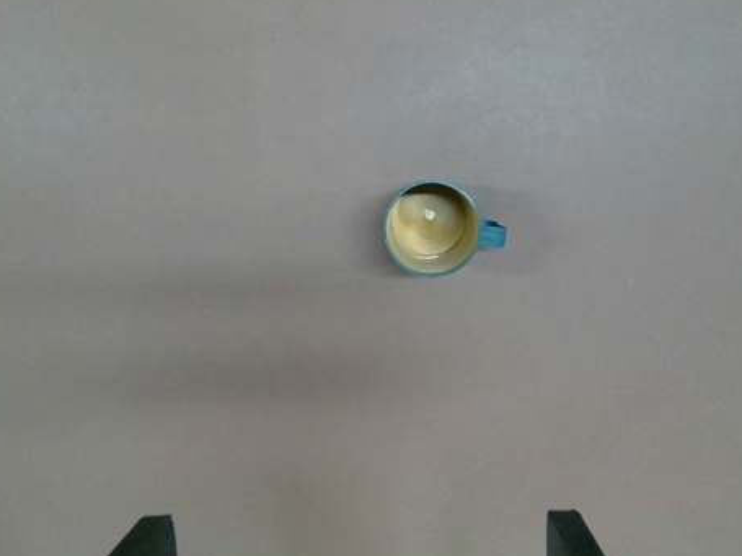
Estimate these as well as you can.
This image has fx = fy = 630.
[request] Jaw opening for the cup? [centimeters] Reply in plain English.
[reply] It's about 9.3 cm across.
